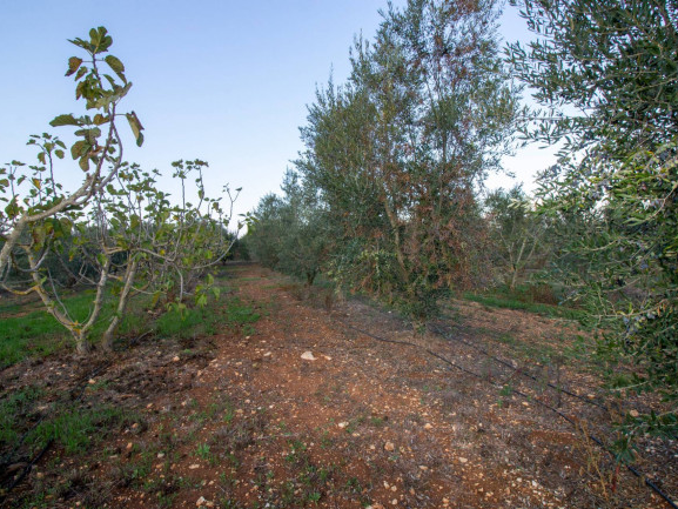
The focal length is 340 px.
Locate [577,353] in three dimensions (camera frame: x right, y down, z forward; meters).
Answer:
(2.12, 0.88, 3.05)

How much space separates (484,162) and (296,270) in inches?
363

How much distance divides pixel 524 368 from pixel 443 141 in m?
4.33

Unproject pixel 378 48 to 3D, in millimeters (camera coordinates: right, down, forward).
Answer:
(770, -3984, 6562)

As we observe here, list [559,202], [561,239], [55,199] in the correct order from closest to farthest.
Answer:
[559,202]
[561,239]
[55,199]

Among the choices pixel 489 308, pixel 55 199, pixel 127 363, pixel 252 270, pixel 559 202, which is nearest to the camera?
pixel 559 202

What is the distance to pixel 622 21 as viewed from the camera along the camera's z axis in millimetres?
2479

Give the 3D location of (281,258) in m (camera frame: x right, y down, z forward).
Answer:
(-2.52, 0.15, 14.69)

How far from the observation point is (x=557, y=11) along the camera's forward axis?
112 inches

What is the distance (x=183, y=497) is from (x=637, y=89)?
187 inches

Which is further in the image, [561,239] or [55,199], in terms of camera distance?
[55,199]

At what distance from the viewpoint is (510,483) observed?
10.7ft

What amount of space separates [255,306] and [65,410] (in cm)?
705

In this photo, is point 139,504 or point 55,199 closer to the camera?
point 139,504

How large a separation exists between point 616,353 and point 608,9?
255cm

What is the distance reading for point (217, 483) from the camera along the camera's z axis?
3.18 meters

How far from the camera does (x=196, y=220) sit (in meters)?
6.73

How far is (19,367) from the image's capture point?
5.65 m

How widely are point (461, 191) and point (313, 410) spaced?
4407 mm

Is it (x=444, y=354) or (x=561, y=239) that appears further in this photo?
(x=444, y=354)

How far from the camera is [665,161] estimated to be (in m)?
2.07

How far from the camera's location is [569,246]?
2.73 metres

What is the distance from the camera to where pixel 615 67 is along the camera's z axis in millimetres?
2496
